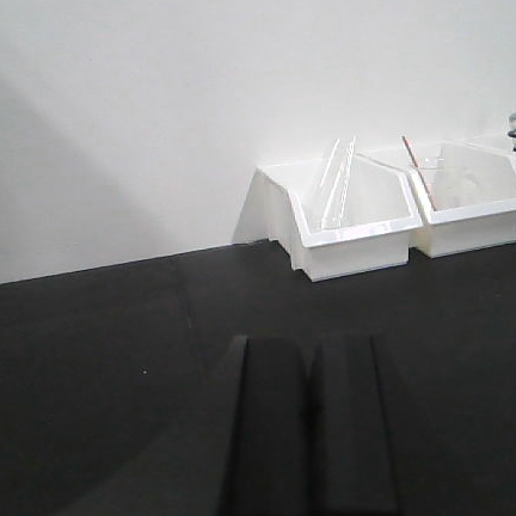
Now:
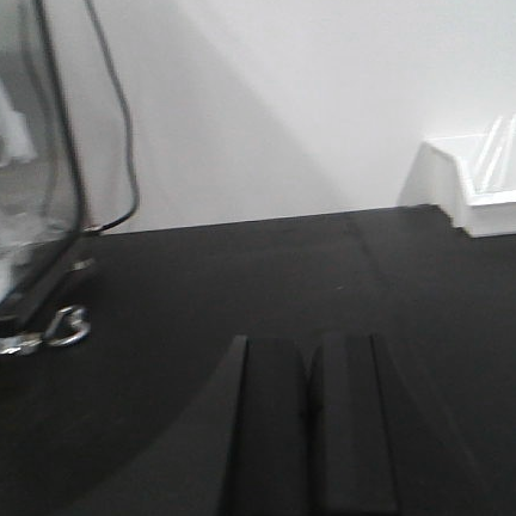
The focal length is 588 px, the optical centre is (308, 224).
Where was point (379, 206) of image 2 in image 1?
[211, 245]
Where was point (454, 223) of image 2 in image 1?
[293, 265]
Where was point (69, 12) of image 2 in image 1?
out of view
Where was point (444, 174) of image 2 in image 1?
[279, 208]
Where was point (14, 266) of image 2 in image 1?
out of view
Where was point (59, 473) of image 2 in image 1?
out of view
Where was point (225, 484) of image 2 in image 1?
on the gripper
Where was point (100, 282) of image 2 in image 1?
out of view
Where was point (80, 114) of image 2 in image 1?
out of view
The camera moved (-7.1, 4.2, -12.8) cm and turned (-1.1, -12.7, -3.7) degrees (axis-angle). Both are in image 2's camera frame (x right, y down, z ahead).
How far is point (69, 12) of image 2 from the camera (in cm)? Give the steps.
In image 1: out of view, so can't triangulate
Depth ≈ 89.5 cm
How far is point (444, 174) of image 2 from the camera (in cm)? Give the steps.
In image 1: (279, 208)
Lens distortion: small
Without the rotation = (279, 208) rotated by (1.1, 12.7, 3.7) degrees = (412, 199)
Parallax in x = 412 − 444 = -32 px
Pixels from centre = 412 − 308 = 104 px
Depth = (focal length × move right − pixels from centre × move ahead) ÷ parallax = (588 × (-7.1) − 104 × (-12.8)) ÷ (-32) = (-4174.8 − (-1331.2)) ÷ (-32) = -2843.6 ÷ (-32) = 88.9 cm
